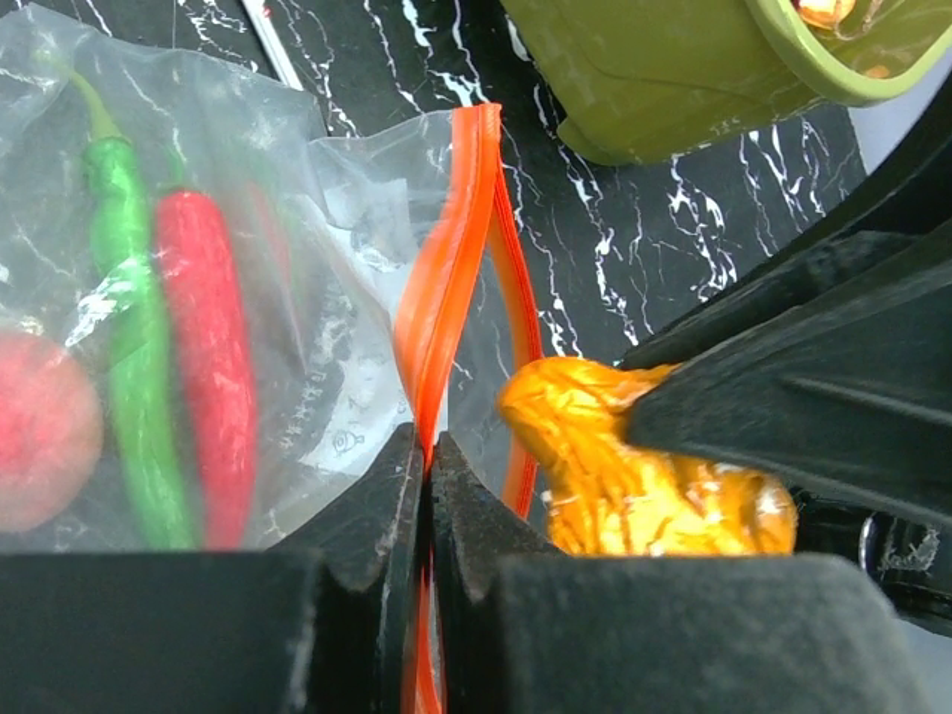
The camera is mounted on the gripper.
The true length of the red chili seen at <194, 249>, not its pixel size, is 152 mm.
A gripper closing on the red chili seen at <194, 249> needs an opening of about 29 mm.
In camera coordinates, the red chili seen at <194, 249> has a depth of 276 mm.
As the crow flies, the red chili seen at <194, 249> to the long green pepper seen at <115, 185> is 45 mm.
